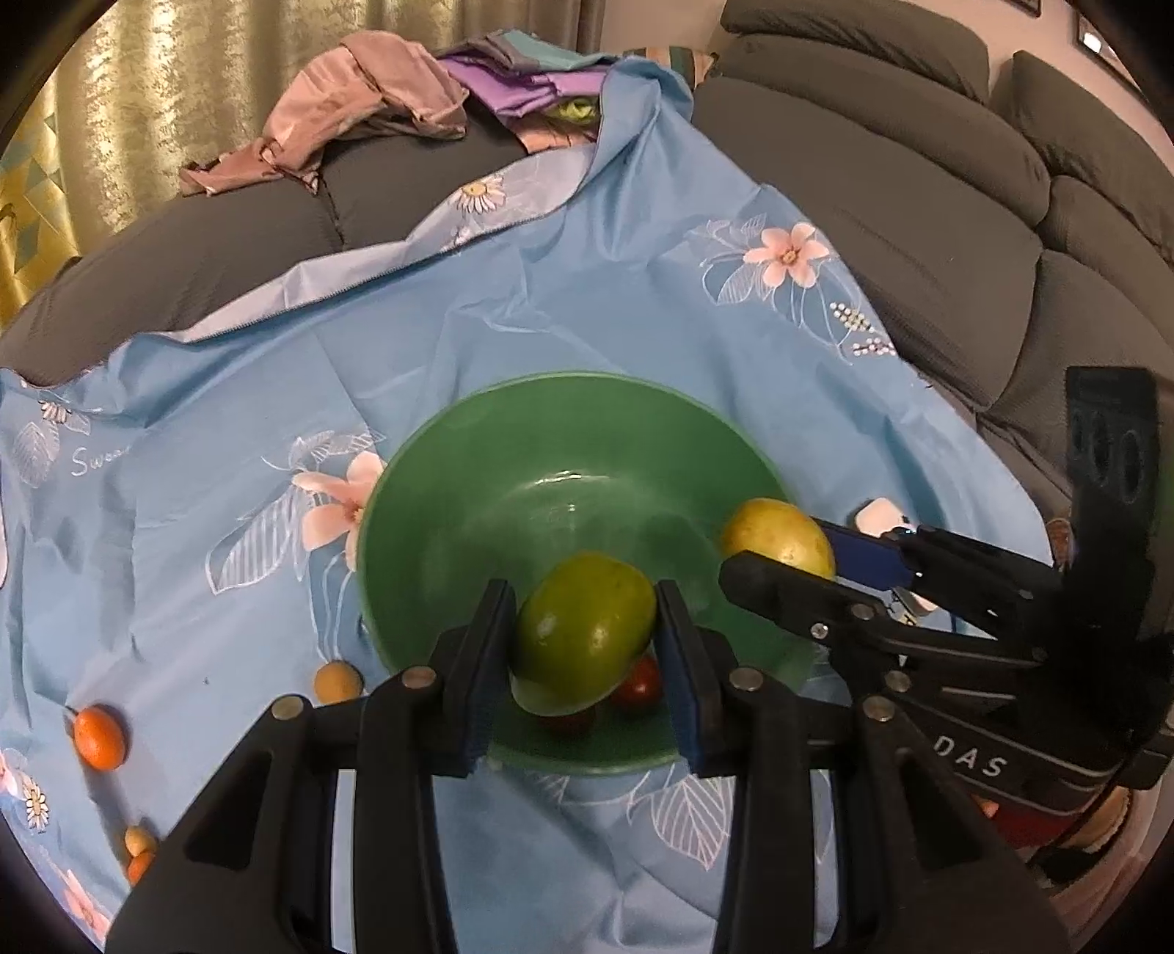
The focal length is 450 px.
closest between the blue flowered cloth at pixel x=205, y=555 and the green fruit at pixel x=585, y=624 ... green fruit
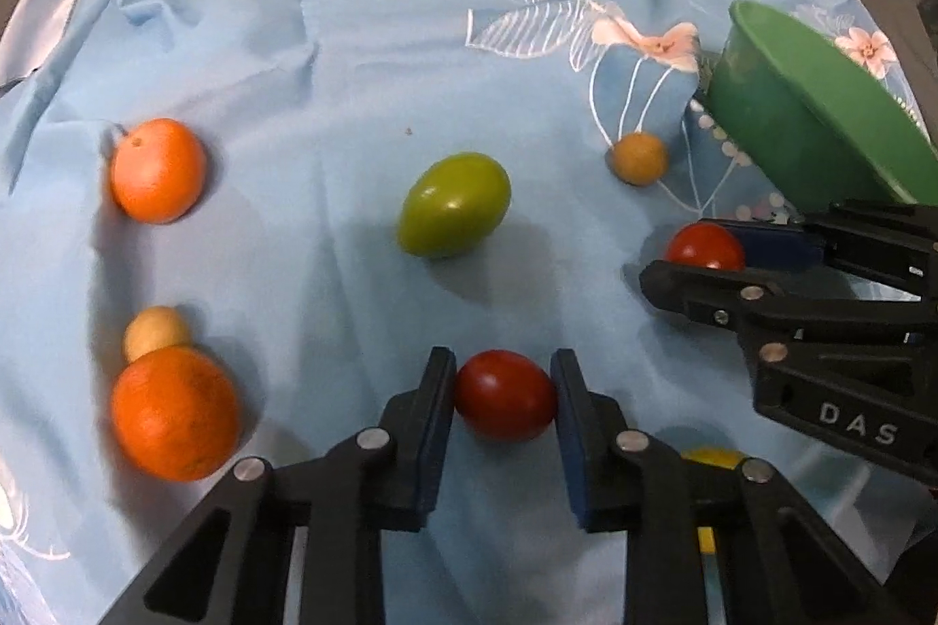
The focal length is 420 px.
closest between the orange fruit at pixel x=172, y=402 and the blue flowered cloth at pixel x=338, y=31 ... orange fruit
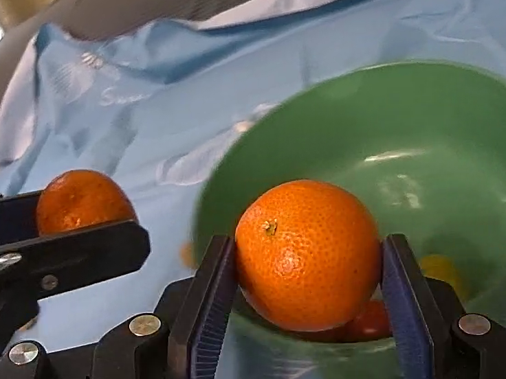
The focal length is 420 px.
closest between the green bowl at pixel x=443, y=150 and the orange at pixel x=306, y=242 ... orange
